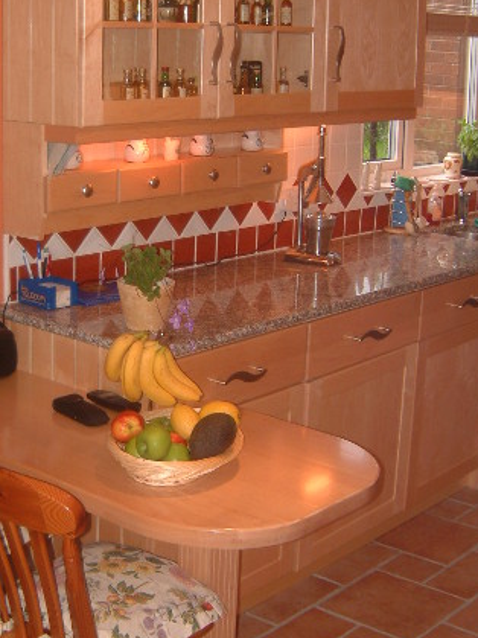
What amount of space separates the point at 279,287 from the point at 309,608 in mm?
1031

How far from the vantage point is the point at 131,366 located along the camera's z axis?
105 inches

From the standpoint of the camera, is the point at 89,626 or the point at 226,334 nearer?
the point at 89,626

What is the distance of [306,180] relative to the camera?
428cm

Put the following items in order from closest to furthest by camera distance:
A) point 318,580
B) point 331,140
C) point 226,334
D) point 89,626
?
point 89,626
point 226,334
point 318,580
point 331,140

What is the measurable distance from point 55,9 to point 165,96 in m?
0.42

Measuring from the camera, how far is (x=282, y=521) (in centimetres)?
219

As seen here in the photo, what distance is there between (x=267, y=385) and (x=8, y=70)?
1.19 m

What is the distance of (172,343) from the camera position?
3029mm

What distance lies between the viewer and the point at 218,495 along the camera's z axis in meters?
2.30

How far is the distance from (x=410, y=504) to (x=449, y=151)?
6.77ft

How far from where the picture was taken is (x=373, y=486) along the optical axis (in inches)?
93.2

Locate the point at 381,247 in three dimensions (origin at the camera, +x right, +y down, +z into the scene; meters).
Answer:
(0.57, -0.29, 4.45)

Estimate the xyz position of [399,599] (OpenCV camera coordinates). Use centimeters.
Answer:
(51, 90, 362)

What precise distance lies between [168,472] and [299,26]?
196 cm

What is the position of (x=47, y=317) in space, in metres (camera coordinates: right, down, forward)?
(-0.54, 0.00, 3.16)

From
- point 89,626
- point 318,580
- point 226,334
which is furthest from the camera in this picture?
point 318,580

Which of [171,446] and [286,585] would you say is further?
[286,585]

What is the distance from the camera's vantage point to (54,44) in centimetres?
304

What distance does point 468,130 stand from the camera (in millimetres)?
5466

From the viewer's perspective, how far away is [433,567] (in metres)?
3.85

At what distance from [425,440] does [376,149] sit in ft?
4.52

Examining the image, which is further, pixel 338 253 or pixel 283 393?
pixel 338 253
